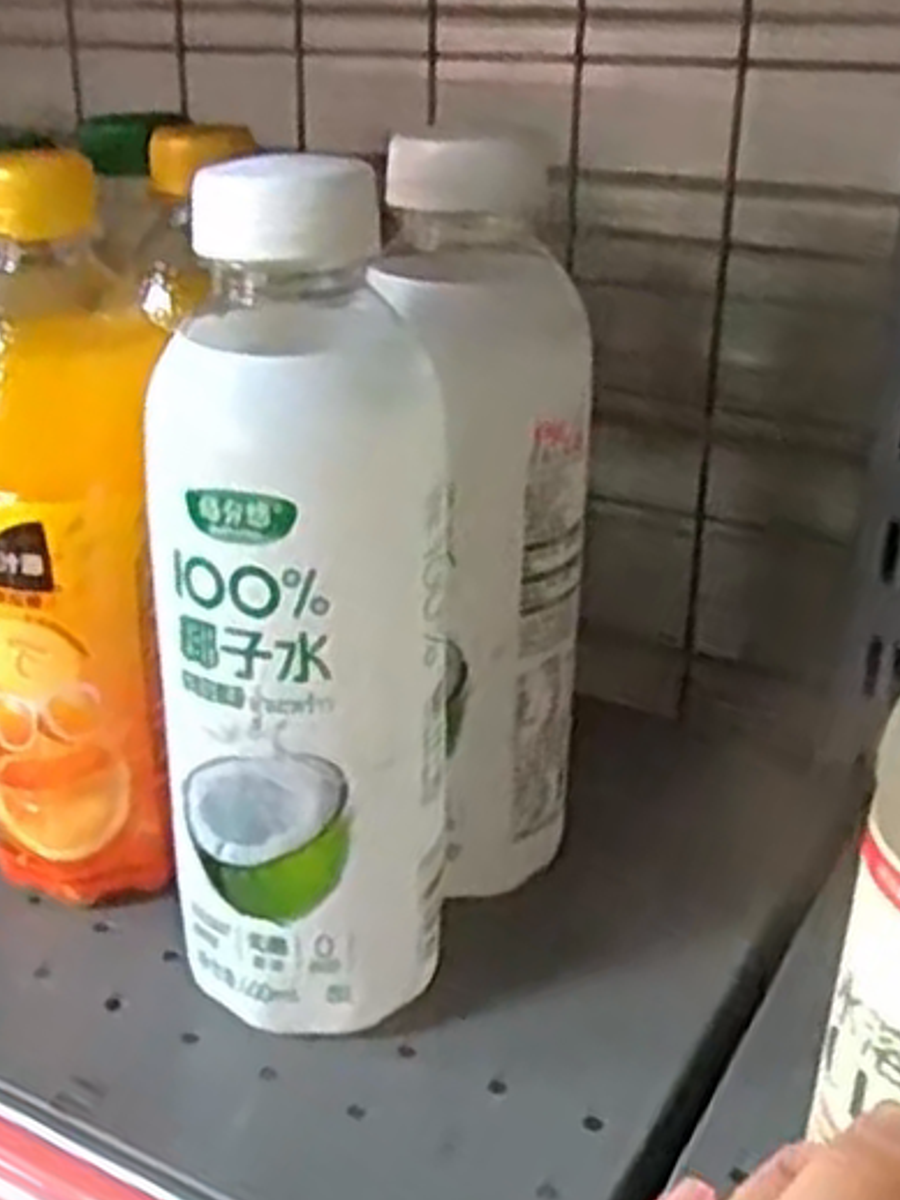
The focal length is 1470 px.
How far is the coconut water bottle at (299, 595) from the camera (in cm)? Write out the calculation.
Endpoints: (299, 152), (293, 1039)
Real size ≈ 21.1 cm
Size in the image = √((299 − 293)² + (1039 − 152)²) = 887 px
Distance = focal length × real size / size in the image = 1470 × 21.1 / 887 = 35.0 cm
